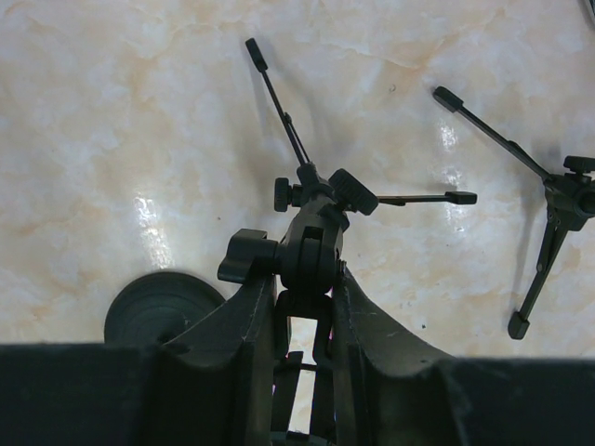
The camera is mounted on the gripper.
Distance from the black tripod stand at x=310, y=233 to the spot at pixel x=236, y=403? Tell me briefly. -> roughly 77 millimetres
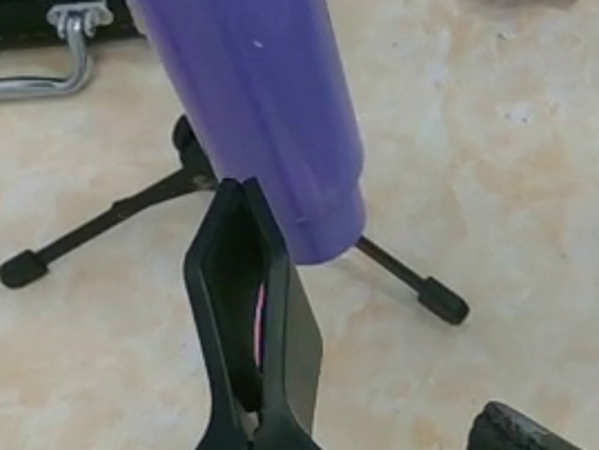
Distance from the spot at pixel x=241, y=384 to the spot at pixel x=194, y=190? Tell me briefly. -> roughly 314 millimetres
